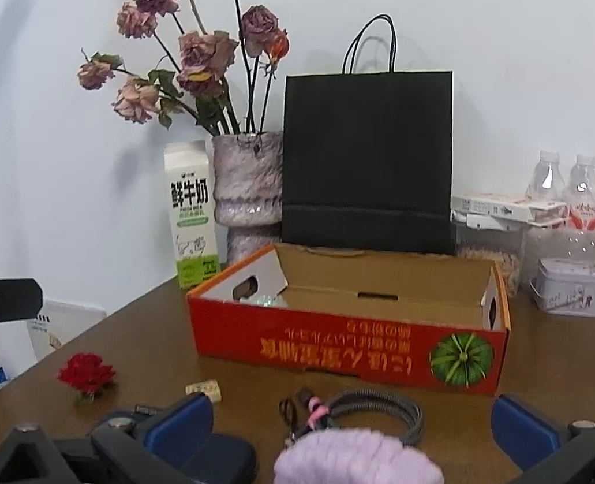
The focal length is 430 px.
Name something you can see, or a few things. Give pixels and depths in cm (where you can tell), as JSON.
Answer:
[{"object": "small tin", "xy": [572, 286], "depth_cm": 49.4}, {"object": "open red cardboard box", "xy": [352, 341], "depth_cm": 38.2}, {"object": "dark blue case", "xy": [223, 456], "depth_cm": 26.4}, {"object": "coiled grey cable", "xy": [375, 408]}, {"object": "small beige block", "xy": [204, 389]}]

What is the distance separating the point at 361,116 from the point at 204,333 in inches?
14.09

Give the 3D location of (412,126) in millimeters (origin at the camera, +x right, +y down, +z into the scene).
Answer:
(151, -159, 552)

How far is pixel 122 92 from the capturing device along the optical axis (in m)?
0.572

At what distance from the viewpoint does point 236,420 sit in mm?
343

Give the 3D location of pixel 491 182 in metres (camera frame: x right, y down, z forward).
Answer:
(0.307, -0.103, 0.635)

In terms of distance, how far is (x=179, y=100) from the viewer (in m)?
0.688

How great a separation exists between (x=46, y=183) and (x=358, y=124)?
0.857 m

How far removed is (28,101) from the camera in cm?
96.6

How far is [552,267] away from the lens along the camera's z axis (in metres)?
0.520

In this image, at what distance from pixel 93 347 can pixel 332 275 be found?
0.347 metres

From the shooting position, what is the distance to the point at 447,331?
1.135ft

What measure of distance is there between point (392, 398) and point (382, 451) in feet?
0.375

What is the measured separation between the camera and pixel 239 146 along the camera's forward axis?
2.093 feet

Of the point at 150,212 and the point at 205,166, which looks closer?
the point at 205,166

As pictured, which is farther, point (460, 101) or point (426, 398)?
point (460, 101)

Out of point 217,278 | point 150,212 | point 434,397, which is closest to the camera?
point 434,397

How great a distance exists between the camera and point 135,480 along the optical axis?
0.063m
